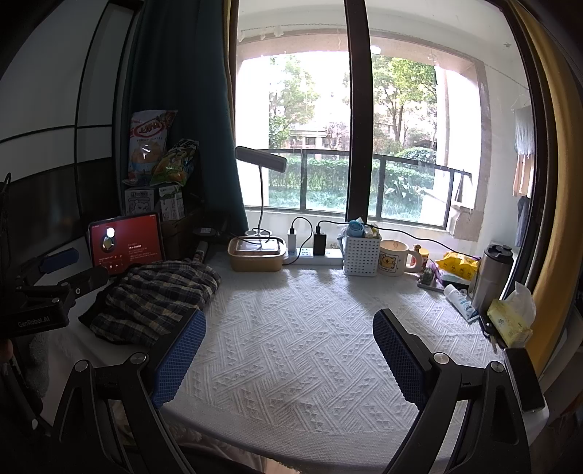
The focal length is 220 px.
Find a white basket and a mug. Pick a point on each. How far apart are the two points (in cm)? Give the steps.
White basket: at (361, 252), depth ≈ 58.4 cm
Mug: at (393, 252), depth ≈ 57.5 cm
Difference in the image plane ≈ 9.6 cm
Depth difference = 58.4 - 57.5 = 0.9 cm
Total distance = sqrt(difference in the image plane^2 + depth difference^2) = sqrt(9.6^2 + 0.9^2) = 9.6 cm
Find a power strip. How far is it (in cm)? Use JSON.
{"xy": [332, 259], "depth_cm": 67.0}
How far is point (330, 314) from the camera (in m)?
0.46
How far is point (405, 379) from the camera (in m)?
0.07
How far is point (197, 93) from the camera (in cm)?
50.0
